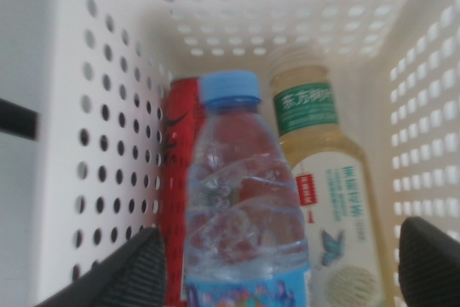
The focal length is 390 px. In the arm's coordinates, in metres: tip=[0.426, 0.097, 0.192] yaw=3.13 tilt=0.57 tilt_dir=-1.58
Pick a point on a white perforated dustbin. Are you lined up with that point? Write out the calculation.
White perforated dustbin: pixel (427, 128)
Spot straight below the gripper: (283, 247)
Gap right in the image ≈ 0.086 m
Gap up in the image ≈ 0.064 m
Image right, in the arm's axes = (cos(yaw), sin(yaw)) = (cos(3.13), sin(3.13)) = (-1.000, 0.012)
Image up, in the arm's axes = (-sin(yaw), cos(yaw)) = (-0.012, -1.000)
Move = gap right × image right + gap up × image up = 0.086 × (-1.000, 0.012) + 0.064 × (-0.012, -1.000) = (-0.087, -0.063) m
New position = tip + move = (0.426, 0.097) + (-0.087, -0.063) = (0.339, 0.034) m
Length of the move = √((-0.087)² + (-0.063)²) = 0.107 m
Lined up (within 0.02 m)? 0.107 ≥ 0.02, so no
